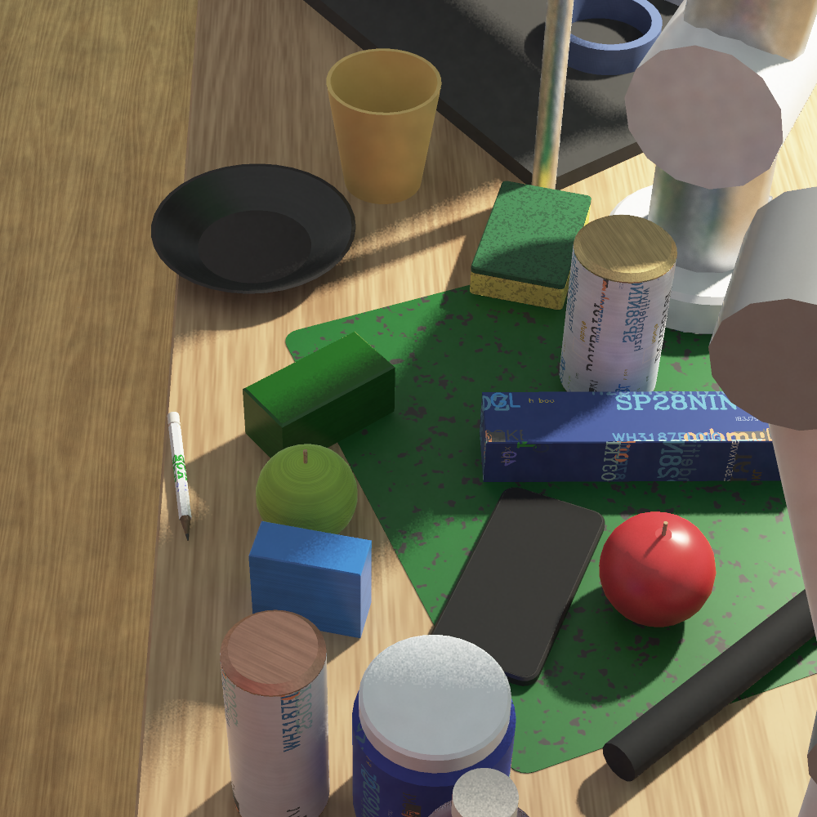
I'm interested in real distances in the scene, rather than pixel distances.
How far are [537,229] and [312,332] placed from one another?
0.604 ft

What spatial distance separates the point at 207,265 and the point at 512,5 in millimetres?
411

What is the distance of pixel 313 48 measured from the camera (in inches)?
58.47

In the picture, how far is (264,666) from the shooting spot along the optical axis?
2.847 feet

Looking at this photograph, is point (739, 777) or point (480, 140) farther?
point (480, 140)

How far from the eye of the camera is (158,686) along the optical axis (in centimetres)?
102.1

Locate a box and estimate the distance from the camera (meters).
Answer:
(312,576), 1.016 meters

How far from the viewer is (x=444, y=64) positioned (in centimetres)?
144.6

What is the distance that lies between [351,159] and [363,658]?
0.432 metres

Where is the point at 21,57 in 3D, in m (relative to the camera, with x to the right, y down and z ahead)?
(-0.608, -0.551, 2.768)

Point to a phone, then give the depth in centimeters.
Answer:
(522, 580), 107.1 centimeters

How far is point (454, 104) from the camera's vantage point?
1.408m

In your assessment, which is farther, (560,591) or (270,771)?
(560,591)

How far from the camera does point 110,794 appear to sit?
1.829 metres

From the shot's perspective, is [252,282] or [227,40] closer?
[252,282]

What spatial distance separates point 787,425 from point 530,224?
649 millimetres

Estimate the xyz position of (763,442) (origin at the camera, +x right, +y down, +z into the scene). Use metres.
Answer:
(0.225, 0.022, 1.117)

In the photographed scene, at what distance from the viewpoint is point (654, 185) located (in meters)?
1.228

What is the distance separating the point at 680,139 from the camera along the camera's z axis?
1.146 meters
